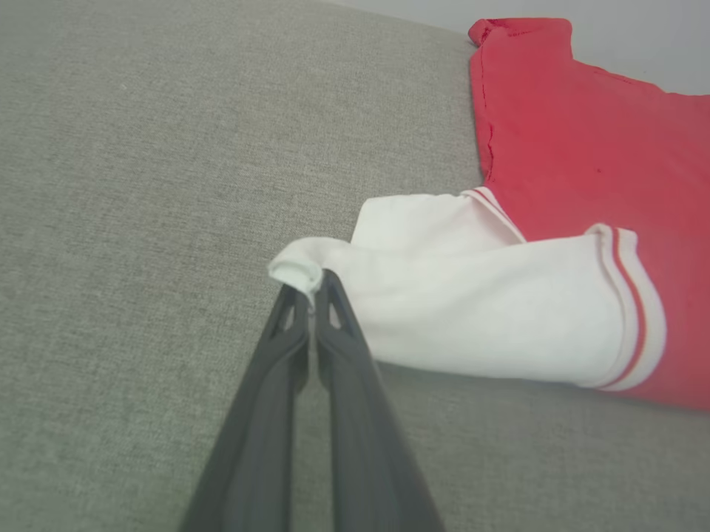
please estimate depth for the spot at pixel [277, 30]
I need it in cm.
Its depth is about 28.2 centimetres.
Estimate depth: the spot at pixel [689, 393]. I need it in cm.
It's about 14.9 centimetres away.
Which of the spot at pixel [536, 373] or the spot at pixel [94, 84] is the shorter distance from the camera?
The closer one is the spot at pixel [536, 373].
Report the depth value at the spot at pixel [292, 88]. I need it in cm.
Approximately 23.0 centimetres.
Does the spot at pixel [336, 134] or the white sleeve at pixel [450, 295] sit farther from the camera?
That's the spot at pixel [336, 134].
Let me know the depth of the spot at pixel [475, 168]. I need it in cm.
21.5 centimetres, roughly.
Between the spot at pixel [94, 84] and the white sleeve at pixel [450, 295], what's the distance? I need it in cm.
Best guess: 23.6 centimetres.
